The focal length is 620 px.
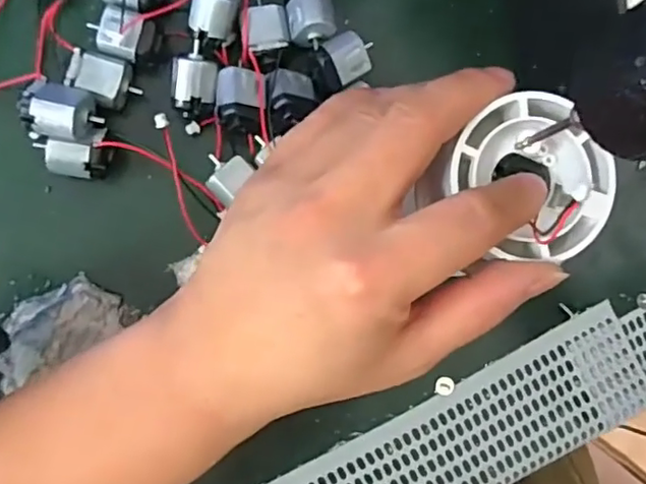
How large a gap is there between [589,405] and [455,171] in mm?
151

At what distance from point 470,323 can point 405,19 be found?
5.87 inches

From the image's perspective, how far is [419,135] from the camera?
173 millimetres

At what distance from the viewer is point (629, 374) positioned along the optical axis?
0.900ft

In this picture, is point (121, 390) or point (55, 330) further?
point (55, 330)

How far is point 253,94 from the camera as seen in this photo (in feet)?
0.800

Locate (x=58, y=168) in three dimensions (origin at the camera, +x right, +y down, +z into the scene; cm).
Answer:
(-10.1, -2.8, 24.4)

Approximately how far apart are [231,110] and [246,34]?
0.034 metres

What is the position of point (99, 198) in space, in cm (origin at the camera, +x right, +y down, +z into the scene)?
(-9.3, -1.8, 26.4)

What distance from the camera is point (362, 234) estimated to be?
0.540 ft

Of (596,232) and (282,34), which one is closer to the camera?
(596,232)

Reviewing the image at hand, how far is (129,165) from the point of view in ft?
0.881

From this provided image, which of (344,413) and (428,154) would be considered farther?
(344,413)

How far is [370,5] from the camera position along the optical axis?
0.269 metres

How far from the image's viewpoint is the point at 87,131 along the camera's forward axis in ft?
0.797

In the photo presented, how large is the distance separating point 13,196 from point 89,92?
55 mm

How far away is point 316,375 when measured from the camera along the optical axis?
0.584 ft

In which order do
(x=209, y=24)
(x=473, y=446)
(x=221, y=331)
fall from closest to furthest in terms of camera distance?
(x=221, y=331), (x=209, y=24), (x=473, y=446)

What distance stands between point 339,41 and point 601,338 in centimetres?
17.6

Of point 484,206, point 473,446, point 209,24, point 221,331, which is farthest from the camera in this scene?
point 473,446

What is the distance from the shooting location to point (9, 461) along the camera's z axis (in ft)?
0.625

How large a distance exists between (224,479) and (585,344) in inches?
6.69

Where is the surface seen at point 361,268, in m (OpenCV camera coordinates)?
(0.010, 0.007, 0.155)
